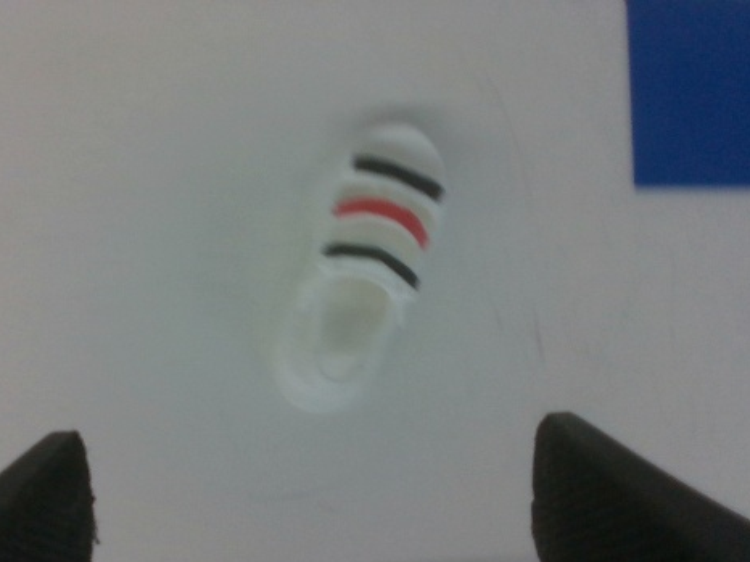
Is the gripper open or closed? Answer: The gripper is open, with its two dark fingers wide apart.
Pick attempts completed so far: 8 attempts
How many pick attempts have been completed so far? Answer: 8 attempts
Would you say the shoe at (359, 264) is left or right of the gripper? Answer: right
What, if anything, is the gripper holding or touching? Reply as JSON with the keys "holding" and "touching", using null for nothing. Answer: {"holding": null, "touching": null}
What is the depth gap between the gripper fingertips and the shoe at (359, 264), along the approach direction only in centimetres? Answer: 19
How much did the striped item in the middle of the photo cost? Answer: I can't tell its price from the photo.
